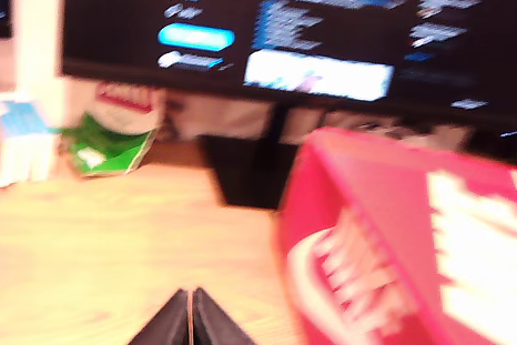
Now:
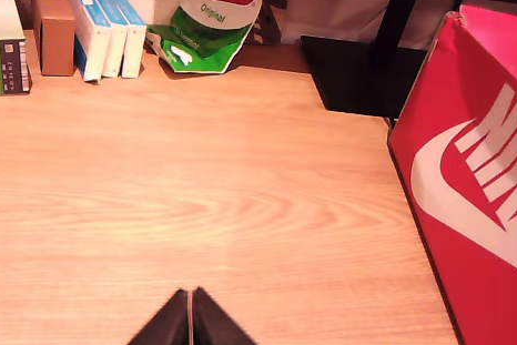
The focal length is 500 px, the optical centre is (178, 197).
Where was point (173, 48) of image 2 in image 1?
[80, 152]
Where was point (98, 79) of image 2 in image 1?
[8, 185]
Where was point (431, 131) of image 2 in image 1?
[297, 235]
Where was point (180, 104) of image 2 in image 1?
[88, 207]
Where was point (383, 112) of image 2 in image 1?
[267, 207]
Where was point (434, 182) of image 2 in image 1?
[301, 281]
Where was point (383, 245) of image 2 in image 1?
[265, 338]
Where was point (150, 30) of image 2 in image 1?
[59, 134]
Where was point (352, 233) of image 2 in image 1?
hidden
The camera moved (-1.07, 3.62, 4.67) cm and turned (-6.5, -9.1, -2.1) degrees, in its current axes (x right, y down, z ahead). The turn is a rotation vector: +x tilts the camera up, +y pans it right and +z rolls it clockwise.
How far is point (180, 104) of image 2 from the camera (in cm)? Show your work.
Match in image 1: (88, 207)
Lens distortion: small
With the camera's turn undone = (88, 207) rotated by (6.5, 9.1, 2.1) degrees = (169, 148)
Parallax in y = 148 − 104 = 44 px
Pixels from centre = 148 − 197 = -49 px
Depth = (focal length × move down − pixels from centre × move ahead) / parallax = (500 × 3.62 − (-49) × 4.67) / 44 = (1810 − (-228.83)) / 44 = 2038.83 / 44 = 46.3 cm
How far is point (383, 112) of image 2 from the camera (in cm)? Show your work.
Match in image 1: (267, 207)
Lens distortion: small
With the camera's turn undone = (267, 207) rotated by (6.5, 9.1, 2.1) degrees = (353, 154)
Parallax in y = 154 − 112 = 42 px
Pixels from centre = 154 − 197 = -43 px
Depth = (focal length × move down − pixels from centre × move ahead) / parallax = (500 × 3.62 − (-43) × 4.67) / 42 = (1810 − (-200.81)) / 42 = 2010.81 / 42 = 47.9 cm
